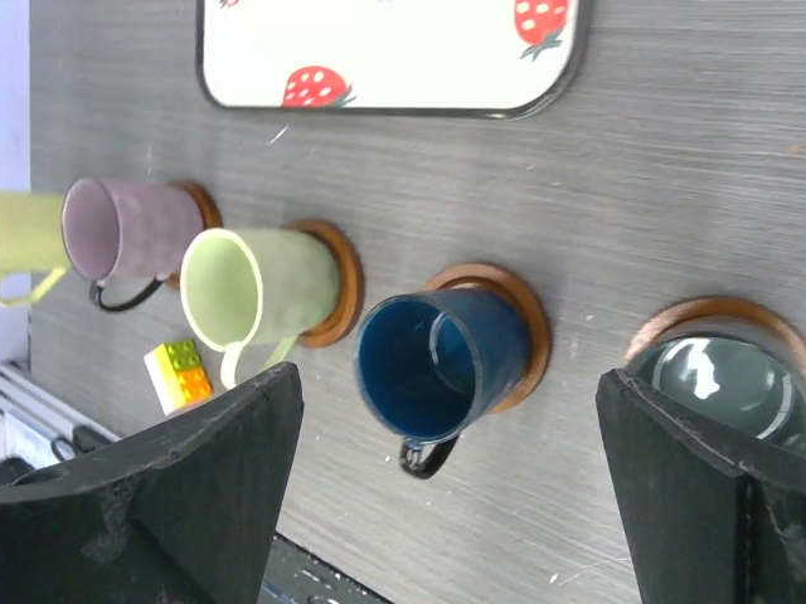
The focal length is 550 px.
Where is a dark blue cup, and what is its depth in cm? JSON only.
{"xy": [441, 349], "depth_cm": 40.0}
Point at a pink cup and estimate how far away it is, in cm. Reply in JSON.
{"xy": [130, 220], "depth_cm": 44.9}
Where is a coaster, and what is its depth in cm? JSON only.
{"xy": [490, 277], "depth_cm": 37.9}
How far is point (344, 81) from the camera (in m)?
0.43
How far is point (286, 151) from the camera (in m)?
0.47
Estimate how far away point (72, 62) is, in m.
0.61
